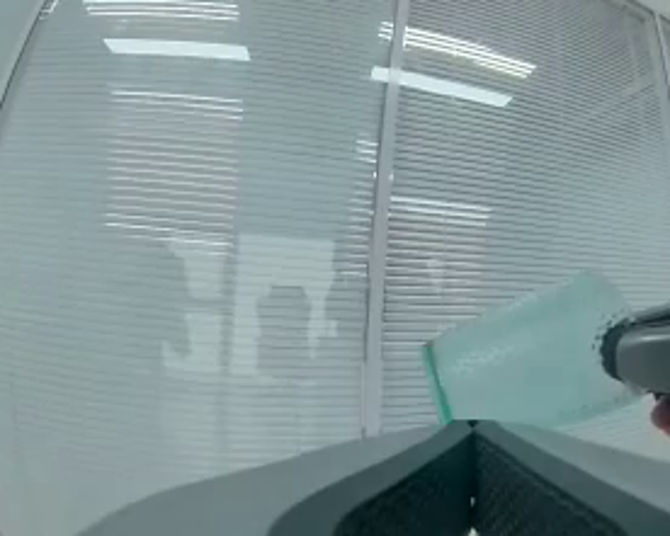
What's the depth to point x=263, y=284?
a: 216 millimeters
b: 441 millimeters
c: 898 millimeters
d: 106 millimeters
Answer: c
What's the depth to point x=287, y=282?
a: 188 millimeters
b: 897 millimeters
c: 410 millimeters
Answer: b
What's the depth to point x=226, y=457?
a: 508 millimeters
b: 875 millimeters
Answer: b
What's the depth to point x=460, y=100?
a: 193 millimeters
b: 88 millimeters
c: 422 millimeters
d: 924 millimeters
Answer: d
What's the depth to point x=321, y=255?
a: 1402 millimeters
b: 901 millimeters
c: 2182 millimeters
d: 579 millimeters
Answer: b
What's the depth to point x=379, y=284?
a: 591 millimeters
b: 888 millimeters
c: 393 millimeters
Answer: b
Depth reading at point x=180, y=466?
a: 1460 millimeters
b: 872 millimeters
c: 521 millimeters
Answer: b
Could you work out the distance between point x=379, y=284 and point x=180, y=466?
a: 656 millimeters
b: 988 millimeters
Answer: a
